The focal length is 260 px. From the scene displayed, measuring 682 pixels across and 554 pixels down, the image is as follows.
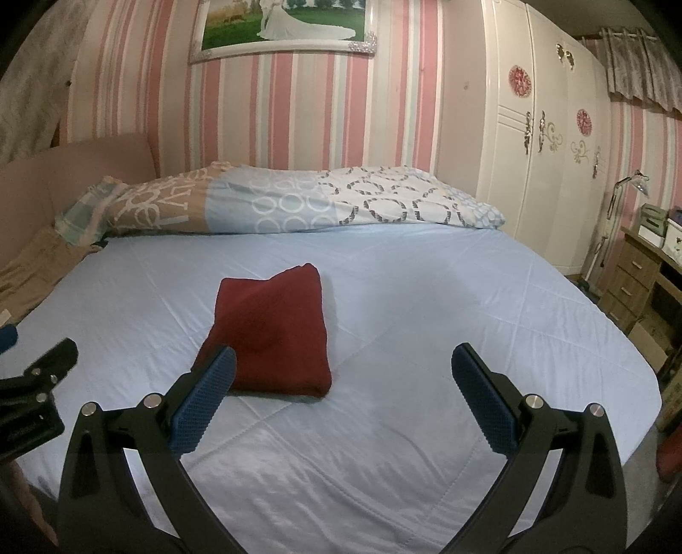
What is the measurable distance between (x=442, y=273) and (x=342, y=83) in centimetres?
153.0

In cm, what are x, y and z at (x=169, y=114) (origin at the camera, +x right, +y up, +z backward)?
(-127.2, 117.7, -139.1)

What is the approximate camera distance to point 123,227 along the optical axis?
863 mm

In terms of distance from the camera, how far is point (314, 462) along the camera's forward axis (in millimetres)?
255

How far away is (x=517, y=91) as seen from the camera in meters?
1.013

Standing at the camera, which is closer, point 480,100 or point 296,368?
point 296,368

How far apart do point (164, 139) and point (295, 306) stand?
6.412 ft

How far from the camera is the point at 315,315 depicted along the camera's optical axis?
1.373ft

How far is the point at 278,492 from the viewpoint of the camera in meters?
0.214

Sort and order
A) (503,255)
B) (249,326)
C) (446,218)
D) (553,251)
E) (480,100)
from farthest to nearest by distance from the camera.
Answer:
(553,251) → (480,100) → (446,218) → (503,255) → (249,326)

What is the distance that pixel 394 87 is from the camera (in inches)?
58.94

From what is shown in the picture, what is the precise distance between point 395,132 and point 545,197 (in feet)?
3.818

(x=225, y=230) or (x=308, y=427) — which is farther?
(x=225, y=230)

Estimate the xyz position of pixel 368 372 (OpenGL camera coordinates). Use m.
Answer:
(0.044, -0.157, -0.395)

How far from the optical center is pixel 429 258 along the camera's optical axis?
2.548 feet

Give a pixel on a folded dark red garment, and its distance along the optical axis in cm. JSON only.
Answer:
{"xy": [273, 328], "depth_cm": 38.9}

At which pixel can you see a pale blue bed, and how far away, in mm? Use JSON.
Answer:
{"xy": [426, 298], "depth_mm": 589}

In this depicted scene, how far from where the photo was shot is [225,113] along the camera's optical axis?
1476 mm

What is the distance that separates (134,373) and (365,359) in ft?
1.335
